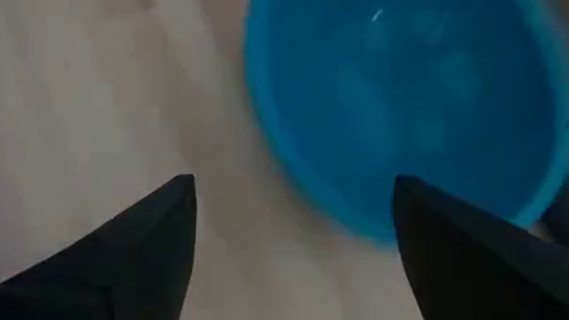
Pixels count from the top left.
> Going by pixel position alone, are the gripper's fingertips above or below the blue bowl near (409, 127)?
below
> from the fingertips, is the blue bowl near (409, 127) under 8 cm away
no
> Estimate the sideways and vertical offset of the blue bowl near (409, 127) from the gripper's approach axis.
7.4 cm to the right / 3.7 cm down
